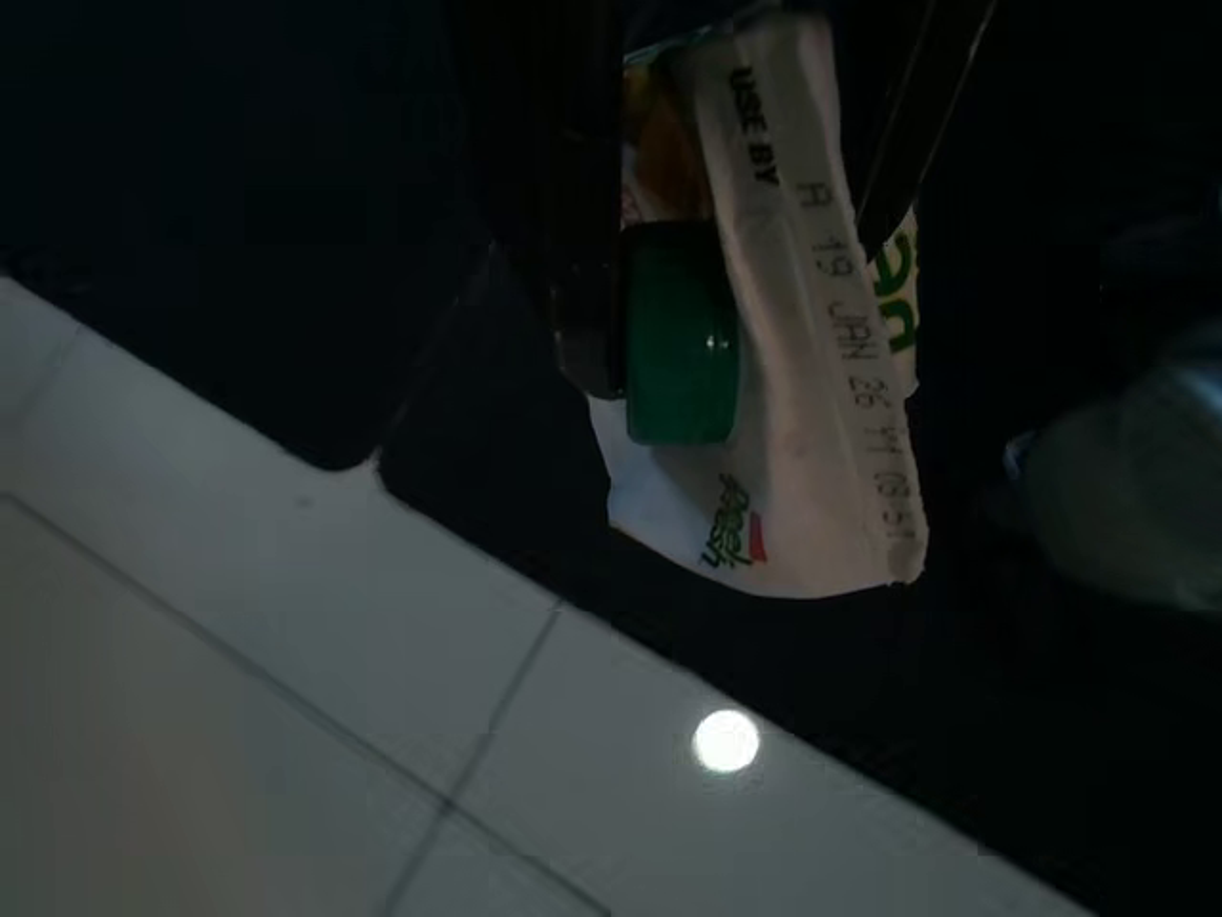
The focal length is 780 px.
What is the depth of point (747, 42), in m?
0.06
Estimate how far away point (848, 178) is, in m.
0.07
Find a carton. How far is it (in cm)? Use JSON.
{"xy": [783, 383], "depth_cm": 7.5}
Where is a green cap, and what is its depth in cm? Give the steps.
Position in the image: (678, 358)
Opposite edges: (677, 223), (682, 446)
Span in pixels = sqrt((682 - 677)^2 + (446 - 223)^2) = 223 px
Real span: about 2.4 cm
Depth = focal length * real span / span in pixels = 780 * 2.4 / 223 = 8.4 cm
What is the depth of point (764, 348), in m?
0.07
